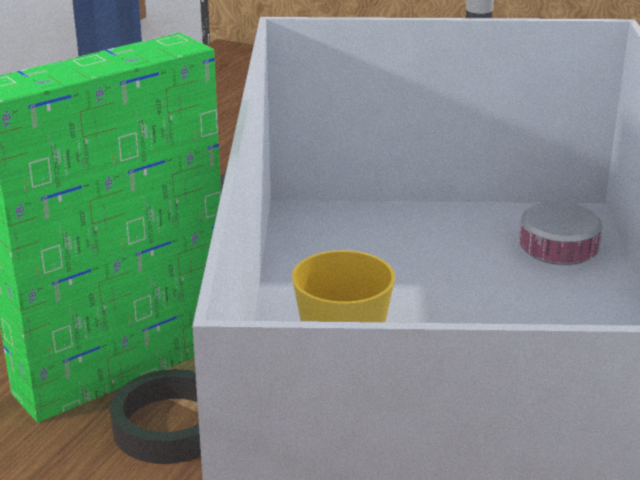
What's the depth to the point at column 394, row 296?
I'd say 114.9cm.
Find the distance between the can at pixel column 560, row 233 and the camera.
It's roughly 119.0cm from the lens.
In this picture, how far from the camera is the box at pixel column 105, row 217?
About 93.7cm.
